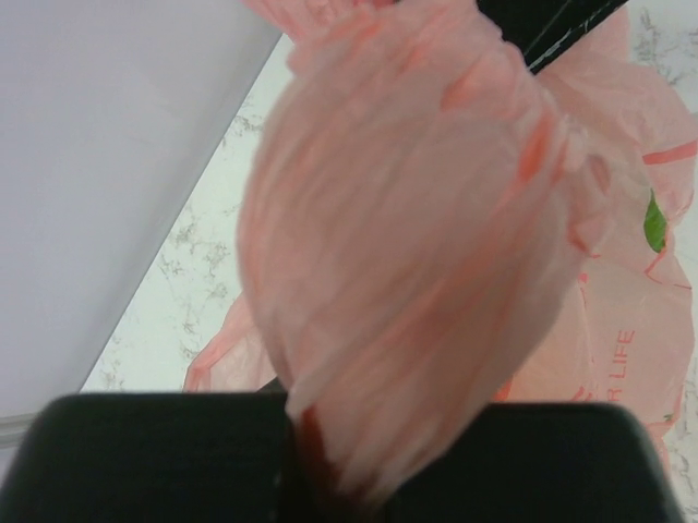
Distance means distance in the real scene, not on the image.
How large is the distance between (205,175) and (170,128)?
0.225 feet

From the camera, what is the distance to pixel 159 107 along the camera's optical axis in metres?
0.481

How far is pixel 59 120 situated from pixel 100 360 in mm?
337

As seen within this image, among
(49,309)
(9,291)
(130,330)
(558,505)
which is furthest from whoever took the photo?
(130,330)

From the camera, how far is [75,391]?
24.51 inches

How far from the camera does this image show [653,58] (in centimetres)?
30.8

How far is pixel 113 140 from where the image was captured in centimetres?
46.6

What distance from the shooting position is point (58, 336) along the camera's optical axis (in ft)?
1.828

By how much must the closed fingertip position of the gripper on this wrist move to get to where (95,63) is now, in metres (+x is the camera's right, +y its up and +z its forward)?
(-0.252, 0.214, 0.264)

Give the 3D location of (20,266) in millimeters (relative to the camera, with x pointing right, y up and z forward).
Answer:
(-375, -4, 474)

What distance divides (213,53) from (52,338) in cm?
41.7

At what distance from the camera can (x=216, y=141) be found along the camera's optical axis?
540 millimetres

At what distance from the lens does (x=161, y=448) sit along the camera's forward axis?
32 millimetres

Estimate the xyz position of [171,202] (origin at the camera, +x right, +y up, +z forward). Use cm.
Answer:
(-24.1, 8.0, 55.9)

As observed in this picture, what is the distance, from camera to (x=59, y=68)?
0.396m

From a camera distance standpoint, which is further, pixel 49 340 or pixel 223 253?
pixel 49 340

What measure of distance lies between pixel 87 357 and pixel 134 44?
1.415 ft

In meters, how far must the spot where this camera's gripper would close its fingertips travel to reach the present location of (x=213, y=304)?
0.387

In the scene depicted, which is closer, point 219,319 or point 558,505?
point 558,505

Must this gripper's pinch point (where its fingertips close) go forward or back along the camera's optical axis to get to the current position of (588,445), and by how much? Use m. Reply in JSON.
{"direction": "back", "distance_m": 0.118}

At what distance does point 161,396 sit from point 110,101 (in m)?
0.506

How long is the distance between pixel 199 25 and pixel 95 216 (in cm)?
24.8

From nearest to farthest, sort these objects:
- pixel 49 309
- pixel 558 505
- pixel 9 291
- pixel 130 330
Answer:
1. pixel 558 505
2. pixel 9 291
3. pixel 49 309
4. pixel 130 330

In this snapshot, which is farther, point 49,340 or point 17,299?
point 49,340

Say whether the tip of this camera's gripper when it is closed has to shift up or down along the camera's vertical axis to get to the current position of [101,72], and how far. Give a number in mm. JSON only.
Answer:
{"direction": "up", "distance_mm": 209}

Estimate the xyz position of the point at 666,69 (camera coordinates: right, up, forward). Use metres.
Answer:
(0.223, 0.139, 0.303)

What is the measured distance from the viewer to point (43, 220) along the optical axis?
1.519 ft
